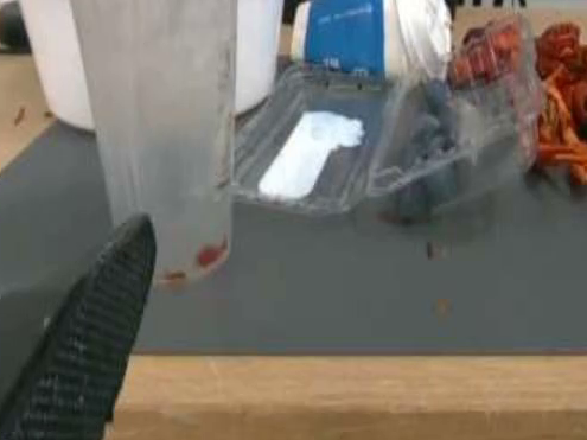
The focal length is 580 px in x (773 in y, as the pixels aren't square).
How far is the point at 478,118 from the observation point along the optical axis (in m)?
0.404

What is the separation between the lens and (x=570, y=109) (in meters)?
0.408

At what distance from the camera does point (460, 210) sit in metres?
0.330

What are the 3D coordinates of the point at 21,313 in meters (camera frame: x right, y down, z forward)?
(-0.041, 0.011, 0.093)

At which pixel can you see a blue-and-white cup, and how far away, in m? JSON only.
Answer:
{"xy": [367, 27], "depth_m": 0.491}

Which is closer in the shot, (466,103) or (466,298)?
(466,298)

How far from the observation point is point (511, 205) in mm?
333

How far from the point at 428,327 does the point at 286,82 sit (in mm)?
280

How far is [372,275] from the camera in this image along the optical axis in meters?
0.288

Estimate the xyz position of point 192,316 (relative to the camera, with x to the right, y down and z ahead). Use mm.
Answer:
(-45, 33, 273)

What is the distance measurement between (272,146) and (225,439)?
0.666ft

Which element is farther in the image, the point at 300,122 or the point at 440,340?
the point at 300,122

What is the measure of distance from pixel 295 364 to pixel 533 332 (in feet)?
0.343

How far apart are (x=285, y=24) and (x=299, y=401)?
54.2 cm

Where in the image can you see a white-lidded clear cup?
[153,75]

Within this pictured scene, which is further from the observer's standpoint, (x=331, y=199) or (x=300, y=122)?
(x=300, y=122)

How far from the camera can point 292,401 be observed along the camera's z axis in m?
0.232

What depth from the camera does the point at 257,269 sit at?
29.7cm

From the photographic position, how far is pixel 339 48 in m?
0.506
